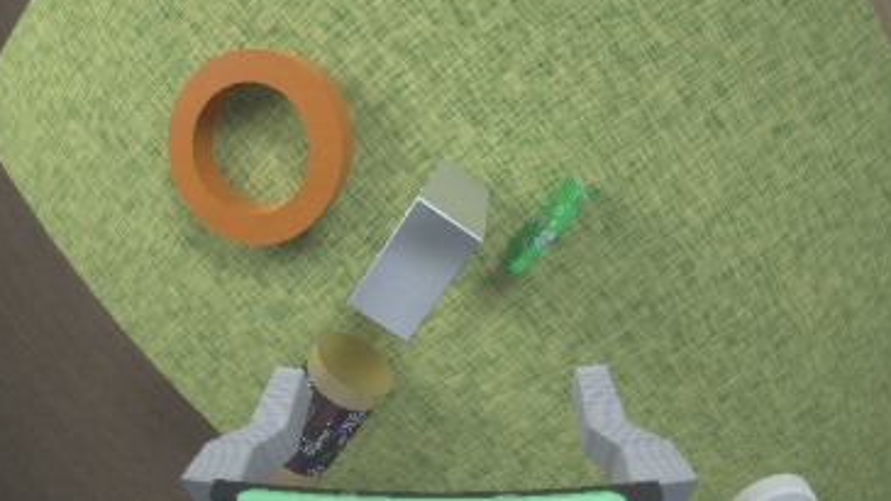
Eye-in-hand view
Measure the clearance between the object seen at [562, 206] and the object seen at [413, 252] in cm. 2.7
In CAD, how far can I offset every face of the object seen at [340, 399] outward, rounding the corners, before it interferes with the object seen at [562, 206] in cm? 10.9
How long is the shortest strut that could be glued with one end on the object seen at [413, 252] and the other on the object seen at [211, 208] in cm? 3.9
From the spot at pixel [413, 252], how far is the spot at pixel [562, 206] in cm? 9.0
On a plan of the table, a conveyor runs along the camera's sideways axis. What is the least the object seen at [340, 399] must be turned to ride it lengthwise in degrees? 56
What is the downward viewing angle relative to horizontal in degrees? 70
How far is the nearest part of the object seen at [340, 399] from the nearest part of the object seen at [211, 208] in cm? 6.4
